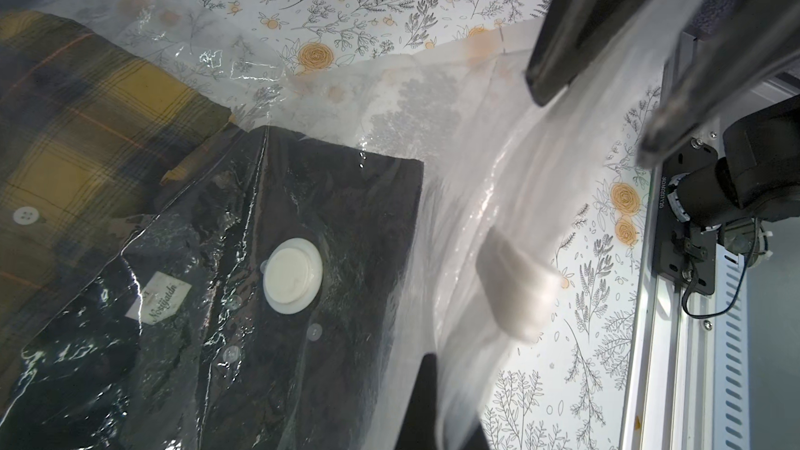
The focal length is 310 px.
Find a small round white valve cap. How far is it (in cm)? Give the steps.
Pixel: (293, 270)
Edges: (263, 276), (321, 276)
Apparent size = 321 - 263 = 58 px
Actual size: about 4.2 cm
Depth = focal length * actual size / apparent size = 310 * 4.2 / 58 = 22.4 cm
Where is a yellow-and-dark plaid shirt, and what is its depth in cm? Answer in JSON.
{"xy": [96, 122], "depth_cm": 24.1}
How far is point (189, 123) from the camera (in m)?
0.27
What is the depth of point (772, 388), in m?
0.33
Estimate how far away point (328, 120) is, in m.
0.34
